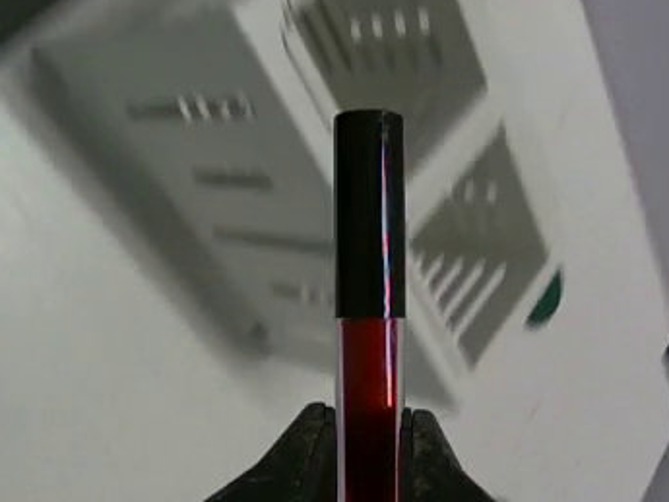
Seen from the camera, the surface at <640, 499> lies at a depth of 84.5 cm.
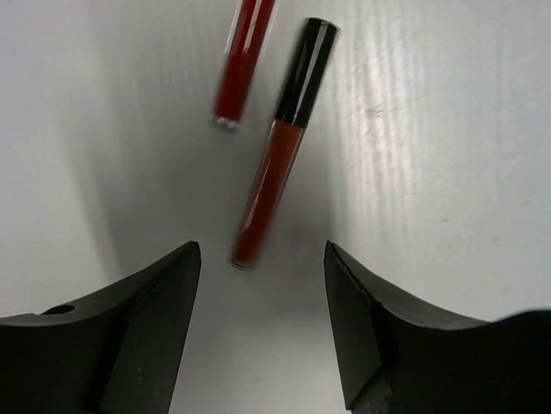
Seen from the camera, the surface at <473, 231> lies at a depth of 15.1 cm.
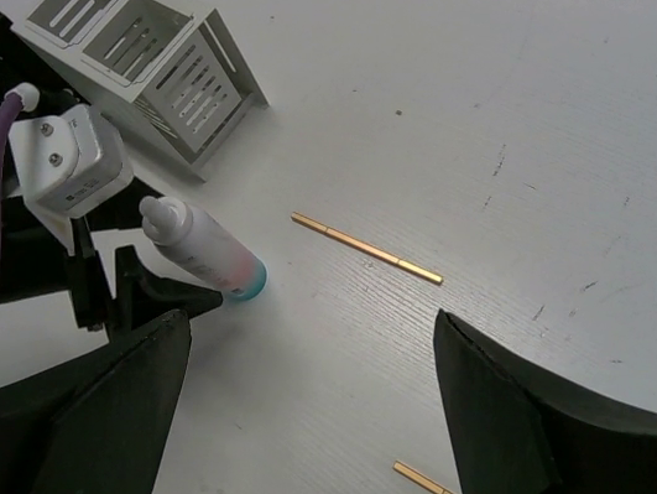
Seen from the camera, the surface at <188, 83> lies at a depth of 43.6 cm.
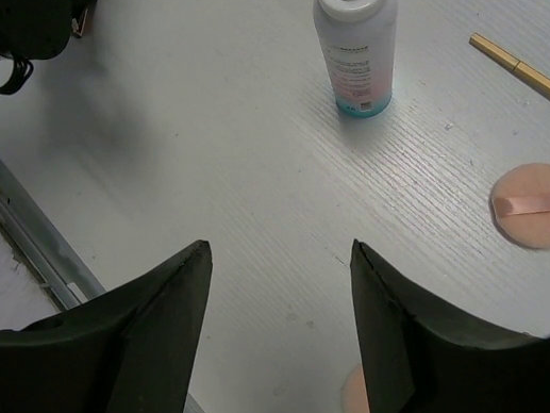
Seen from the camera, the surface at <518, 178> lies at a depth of 28.4 cm.
